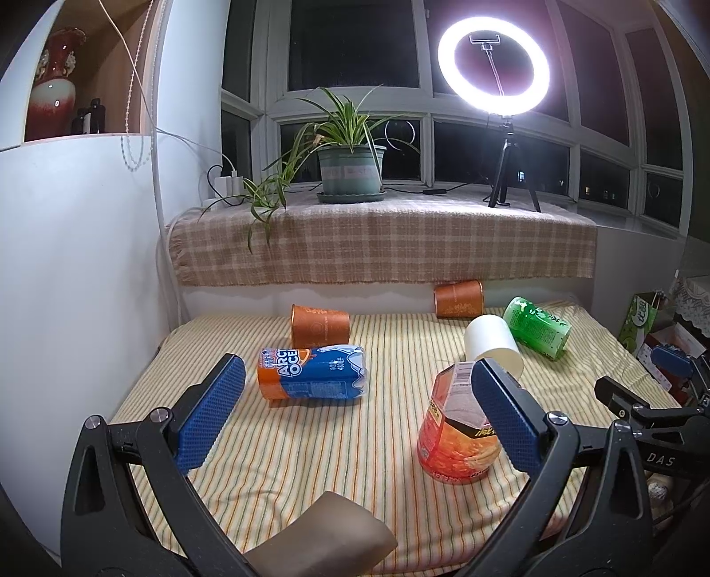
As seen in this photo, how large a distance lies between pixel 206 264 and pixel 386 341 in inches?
14.14

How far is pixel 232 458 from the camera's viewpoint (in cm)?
21.6

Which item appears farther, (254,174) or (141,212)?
(254,174)

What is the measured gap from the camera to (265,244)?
0.453 metres

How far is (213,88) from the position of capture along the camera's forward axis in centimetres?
53.6

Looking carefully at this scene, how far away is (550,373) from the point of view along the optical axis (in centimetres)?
30.5

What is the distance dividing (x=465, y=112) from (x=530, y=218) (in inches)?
32.84

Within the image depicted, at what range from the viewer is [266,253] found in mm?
459

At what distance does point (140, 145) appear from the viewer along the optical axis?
0.343 meters

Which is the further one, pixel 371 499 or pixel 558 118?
pixel 558 118

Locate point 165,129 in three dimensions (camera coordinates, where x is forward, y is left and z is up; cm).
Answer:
(39.9, 39.3, 31.2)

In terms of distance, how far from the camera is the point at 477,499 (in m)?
0.167

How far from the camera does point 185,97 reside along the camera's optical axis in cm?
43.2

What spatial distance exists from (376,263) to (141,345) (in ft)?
1.512

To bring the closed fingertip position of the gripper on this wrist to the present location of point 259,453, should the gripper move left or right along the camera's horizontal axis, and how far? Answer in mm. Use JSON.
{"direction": "left", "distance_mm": 99}

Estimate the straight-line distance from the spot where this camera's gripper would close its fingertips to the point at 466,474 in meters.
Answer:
0.173

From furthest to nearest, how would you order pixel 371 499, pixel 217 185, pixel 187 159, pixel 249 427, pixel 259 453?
1. pixel 217 185
2. pixel 187 159
3. pixel 249 427
4. pixel 259 453
5. pixel 371 499

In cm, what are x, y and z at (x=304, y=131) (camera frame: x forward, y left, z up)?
(40.7, 8.6, 25.1)

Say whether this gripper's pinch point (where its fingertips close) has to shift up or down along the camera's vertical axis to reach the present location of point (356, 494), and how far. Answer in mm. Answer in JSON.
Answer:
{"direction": "down", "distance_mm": 157}

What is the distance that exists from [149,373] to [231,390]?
381 millimetres

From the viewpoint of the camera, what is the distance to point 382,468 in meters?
0.216

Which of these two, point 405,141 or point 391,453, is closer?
point 391,453

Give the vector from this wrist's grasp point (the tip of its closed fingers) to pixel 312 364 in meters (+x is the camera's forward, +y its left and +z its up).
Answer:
(0.155, 0.046, -0.056)

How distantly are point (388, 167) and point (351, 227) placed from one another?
2.652ft

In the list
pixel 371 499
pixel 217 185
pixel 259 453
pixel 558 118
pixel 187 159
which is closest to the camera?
pixel 371 499

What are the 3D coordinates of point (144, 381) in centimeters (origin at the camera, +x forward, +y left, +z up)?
(30.5, 32.4, -15.5)

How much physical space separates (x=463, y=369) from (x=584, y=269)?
51.2 cm
